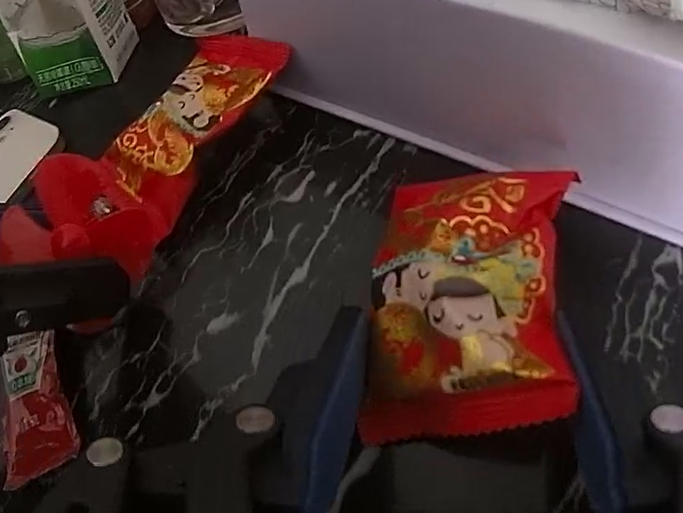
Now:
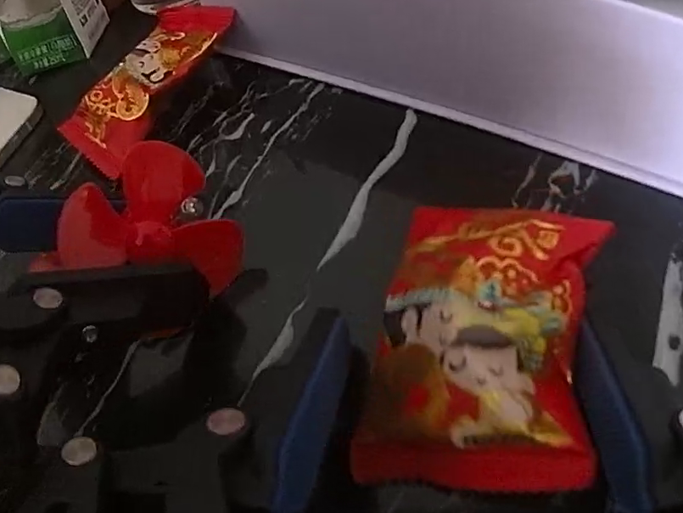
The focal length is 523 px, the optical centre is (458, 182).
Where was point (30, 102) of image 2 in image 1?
[51, 132]
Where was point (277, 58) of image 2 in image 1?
[337, 103]
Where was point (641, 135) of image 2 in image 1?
out of view
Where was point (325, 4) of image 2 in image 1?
[406, 55]
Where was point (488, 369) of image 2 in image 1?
moved
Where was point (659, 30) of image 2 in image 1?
out of view
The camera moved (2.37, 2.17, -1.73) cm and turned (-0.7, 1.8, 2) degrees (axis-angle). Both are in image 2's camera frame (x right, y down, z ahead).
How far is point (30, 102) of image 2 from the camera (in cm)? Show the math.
In image 1: (51, 132)
Lens distortion: too large to triangulate
Estimated depth ~ 19.4 cm
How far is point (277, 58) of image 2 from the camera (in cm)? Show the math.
In image 1: (337, 103)
Lens distortion: too large to triangulate
Estimated depth ~ 20.0 cm
